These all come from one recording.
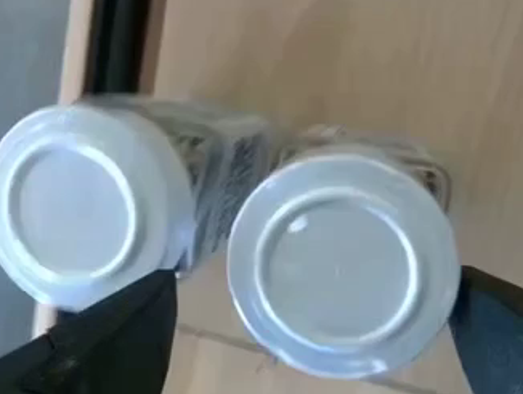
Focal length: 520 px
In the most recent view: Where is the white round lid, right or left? Right.
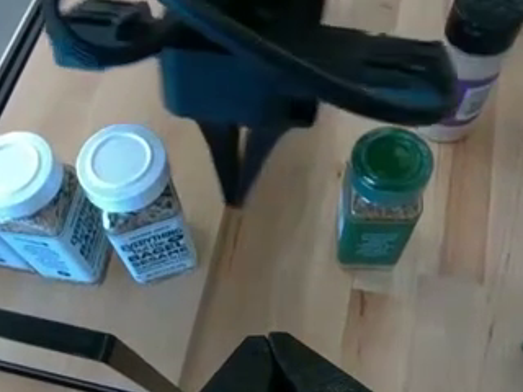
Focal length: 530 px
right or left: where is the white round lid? Left.
